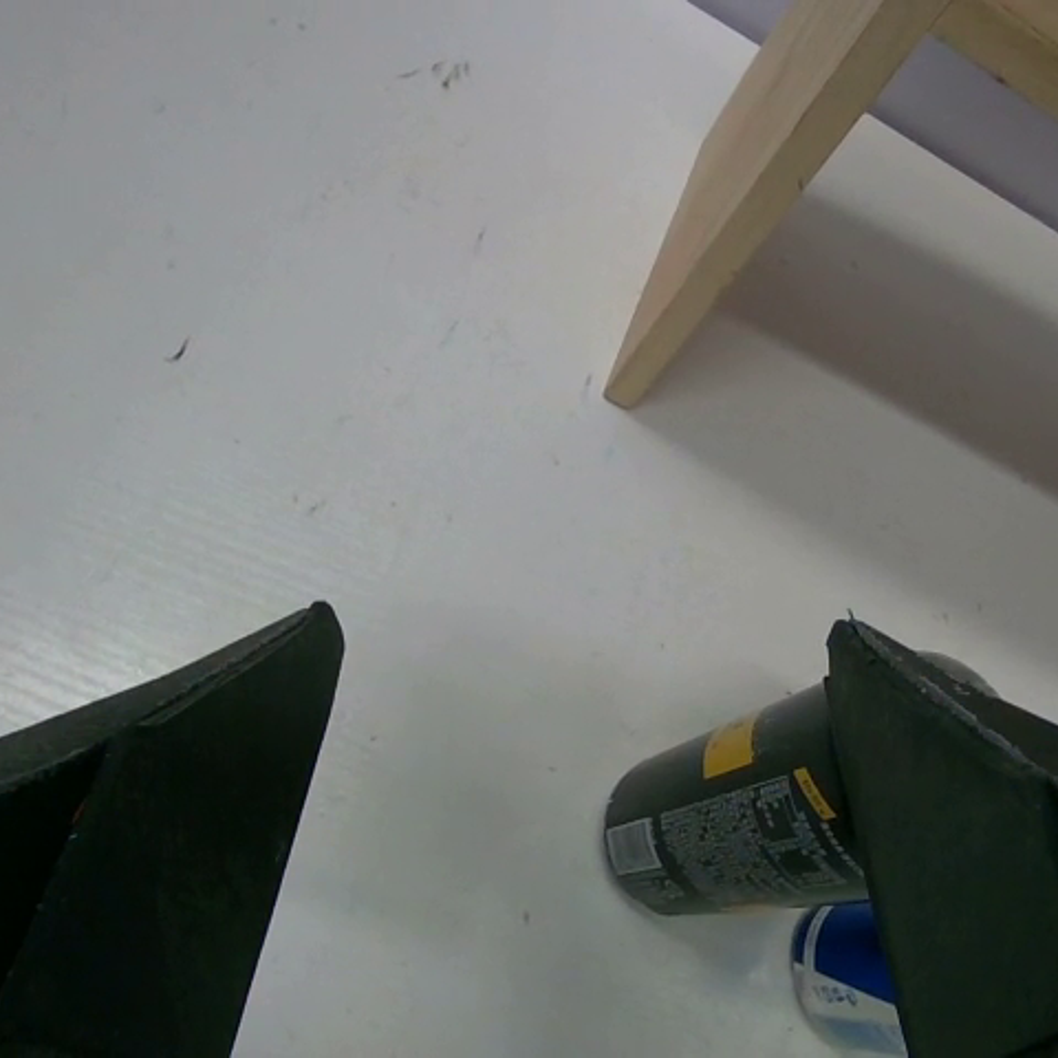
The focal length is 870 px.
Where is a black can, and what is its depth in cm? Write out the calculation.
Location: (732, 821)
Edges: (707, 734), (743, 906)
Apparent span = sqrt((743 - 707)**2 + (906 - 734)**2) = 176 px
Physical span ~ 4.9 cm
Depth = focal length * physical span / apparent span = 870 * 4.9 / 176 = 24.2 cm
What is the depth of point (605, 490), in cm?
37.4
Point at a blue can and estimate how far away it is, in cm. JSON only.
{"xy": [845, 990], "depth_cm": 28.9}
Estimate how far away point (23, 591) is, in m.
0.274
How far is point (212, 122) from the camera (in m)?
0.372
